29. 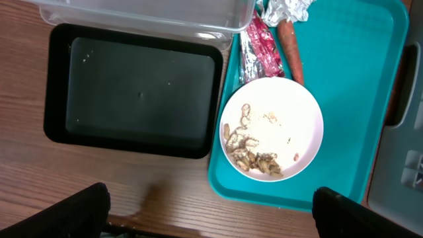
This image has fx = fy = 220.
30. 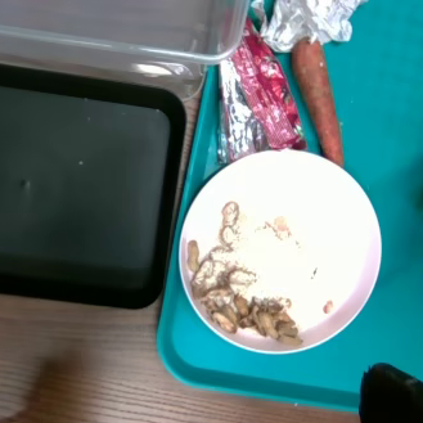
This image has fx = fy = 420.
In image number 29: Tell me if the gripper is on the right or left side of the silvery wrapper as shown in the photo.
left
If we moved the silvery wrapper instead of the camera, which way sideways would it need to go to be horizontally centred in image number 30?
left
